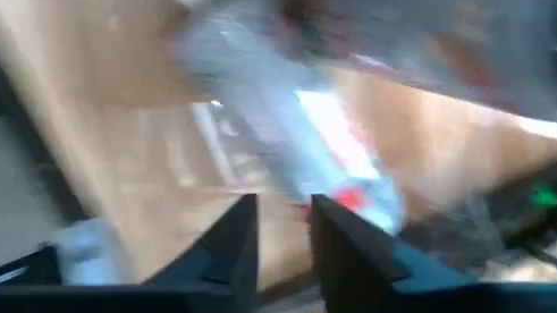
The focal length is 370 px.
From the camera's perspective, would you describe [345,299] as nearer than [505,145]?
Yes

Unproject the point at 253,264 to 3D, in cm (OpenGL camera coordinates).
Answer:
(-0.6, -2.4, -8.4)

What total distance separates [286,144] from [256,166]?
0.048m

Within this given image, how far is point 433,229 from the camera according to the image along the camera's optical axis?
0.299m

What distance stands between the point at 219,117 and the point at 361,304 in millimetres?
170

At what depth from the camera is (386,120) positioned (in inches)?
10.28

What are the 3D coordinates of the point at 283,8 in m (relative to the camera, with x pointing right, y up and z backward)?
(0.002, 0.079, -0.193)

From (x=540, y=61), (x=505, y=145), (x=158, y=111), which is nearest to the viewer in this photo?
(x=540, y=61)

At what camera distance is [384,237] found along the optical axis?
0.256ft

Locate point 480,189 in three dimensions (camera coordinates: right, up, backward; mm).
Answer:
(164, -27, -310)

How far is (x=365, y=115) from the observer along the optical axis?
25.5 centimetres

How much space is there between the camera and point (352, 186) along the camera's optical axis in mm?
212

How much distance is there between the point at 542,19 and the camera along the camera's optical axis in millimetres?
95

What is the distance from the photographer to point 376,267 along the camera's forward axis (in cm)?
6.5

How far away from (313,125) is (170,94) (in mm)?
85

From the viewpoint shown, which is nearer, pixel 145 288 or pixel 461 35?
pixel 145 288

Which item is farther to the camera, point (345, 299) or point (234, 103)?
point (234, 103)

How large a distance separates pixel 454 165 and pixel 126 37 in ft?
0.826

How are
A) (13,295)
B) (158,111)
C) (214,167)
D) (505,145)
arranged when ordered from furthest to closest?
(505,145), (214,167), (158,111), (13,295)

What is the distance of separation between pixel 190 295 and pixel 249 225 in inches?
1.88

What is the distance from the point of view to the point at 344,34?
0.168 metres

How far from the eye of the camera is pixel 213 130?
226 mm

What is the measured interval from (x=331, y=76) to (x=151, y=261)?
0.171 m
